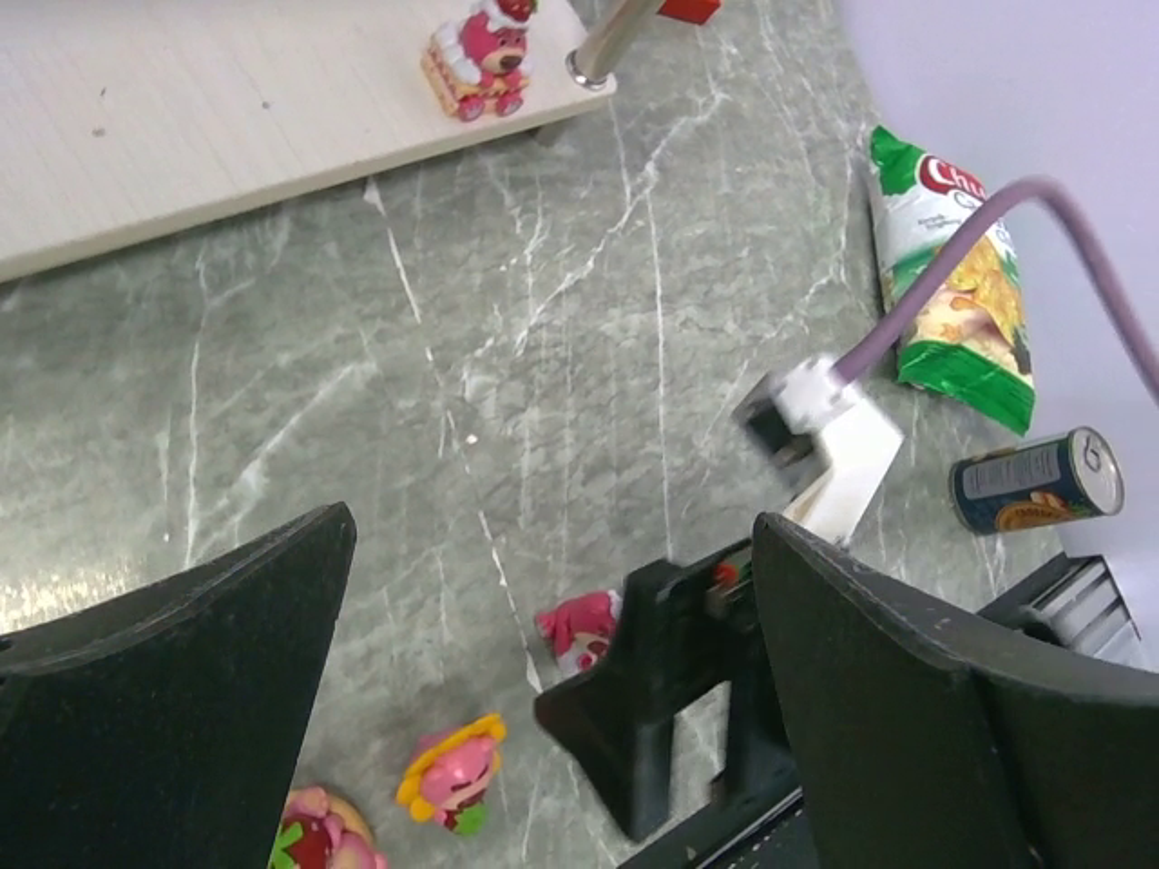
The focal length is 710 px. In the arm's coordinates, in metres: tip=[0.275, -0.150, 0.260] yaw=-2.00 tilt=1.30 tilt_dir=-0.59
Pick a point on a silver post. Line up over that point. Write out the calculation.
Silver post: at (593, 62)
Going straight down, the gripper lands at: (318, 629)
Gap right in the picture ~ 0.102 m
Gap up in the picture ~ 0.348 m
Picture right, in the arm's axes = (cos(yaw), sin(yaw)) = (cos(-2.00), sin(-2.00)) = (-0.416, -0.909)
Picture up, in the arm's axes = (-sin(yaw), cos(yaw)) = (0.909, -0.416)
Move = gap right * picture right + gap up * picture up = 0.102 * (-0.416, -0.909) + 0.348 * (0.909, -0.416) = (0.274, -0.237) m
New position = tip + move = (0.275, -0.150) + (0.274, -0.237) = (0.549, -0.387) m
Length of the move = sqrt(0.274**2 + (-0.237)**2) = 0.362 m
Lined up already (within 0.02 m)? 0.362 >= 0.02, so no
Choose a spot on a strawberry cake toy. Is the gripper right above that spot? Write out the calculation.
Strawberry cake toy: at (477, 64)
Going straight down, the gripper lands at: (318, 629)
Gap right in the picture ~ 0.020 m
Gap up in the picture ~ 0.282 m
Picture right, in the arm's axes = (cos(yaw), sin(yaw)) = (cos(-2.00), sin(-2.00)) = (-0.416, -0.909)
Picture up, in the arm's axes = (-sin(yaw), cos(yaw)) = (0.909, -0.416)
Move = gap right * picture right + gap up * picture up = 0.020 * (-0.416, -0.909) + 0.282 * (0.909, -0.416) = (0.248, -0.135) m
New position = tip + move = (0.275, -0.150) + (0.248, -0.135) = (0.523, -0.285) m
Length of the move = sqrt(0.248**2 + (-0.135)**2) = 0.282 m
Lined up (within 0.02 m)? 0.282 >= 0.02, so no
